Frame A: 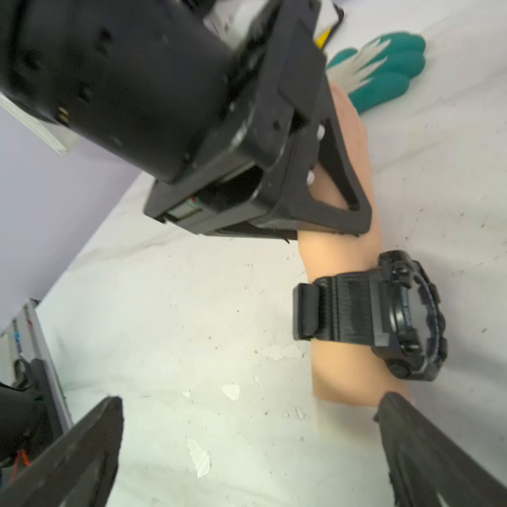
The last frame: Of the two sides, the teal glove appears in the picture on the right.
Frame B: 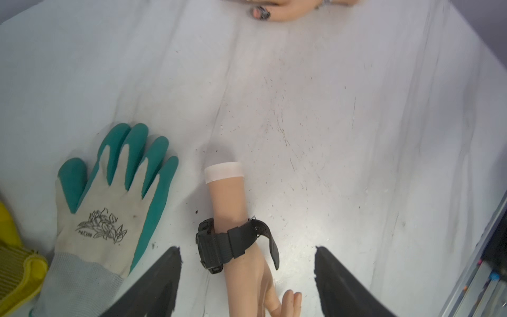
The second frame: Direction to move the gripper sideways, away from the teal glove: right.
